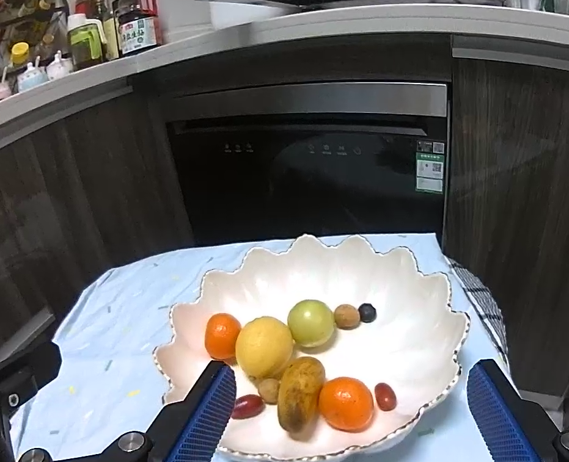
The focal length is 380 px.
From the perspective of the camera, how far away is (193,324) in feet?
1.230

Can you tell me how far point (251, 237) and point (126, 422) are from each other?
532 mm

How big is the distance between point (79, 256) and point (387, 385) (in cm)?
64.9

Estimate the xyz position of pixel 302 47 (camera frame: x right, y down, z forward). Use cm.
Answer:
(1.9, -28.9, 54.3)

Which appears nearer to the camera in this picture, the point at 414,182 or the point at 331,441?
the point at 331,441

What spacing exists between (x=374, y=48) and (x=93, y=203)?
595 millimetres

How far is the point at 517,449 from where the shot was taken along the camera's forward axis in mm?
63

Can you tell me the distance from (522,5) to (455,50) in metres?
0.482

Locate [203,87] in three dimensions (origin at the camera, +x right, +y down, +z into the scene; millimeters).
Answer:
(-164, -277, 681)

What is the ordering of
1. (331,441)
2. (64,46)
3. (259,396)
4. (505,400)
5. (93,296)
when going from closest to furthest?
1. (505,400)
2. (331,441)
3. (259,396)
4. (93,296)
5. (64,46)

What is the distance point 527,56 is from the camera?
0.377 meters

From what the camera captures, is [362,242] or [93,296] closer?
[362,242]

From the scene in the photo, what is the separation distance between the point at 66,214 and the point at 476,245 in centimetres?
74.9

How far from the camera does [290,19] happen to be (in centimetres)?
50.0

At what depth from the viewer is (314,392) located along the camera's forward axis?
28.0 centimetres

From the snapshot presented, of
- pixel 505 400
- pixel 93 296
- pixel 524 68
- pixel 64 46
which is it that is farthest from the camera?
pixel 64 46

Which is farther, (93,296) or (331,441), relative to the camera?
(93,296)

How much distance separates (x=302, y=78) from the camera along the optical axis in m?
0.573

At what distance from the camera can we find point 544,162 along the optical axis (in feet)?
1.419

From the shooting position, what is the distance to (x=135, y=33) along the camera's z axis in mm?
744

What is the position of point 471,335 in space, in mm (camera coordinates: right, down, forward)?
(190, 107, 339)

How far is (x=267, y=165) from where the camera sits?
69.5 cm

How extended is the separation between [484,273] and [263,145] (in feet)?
1.484
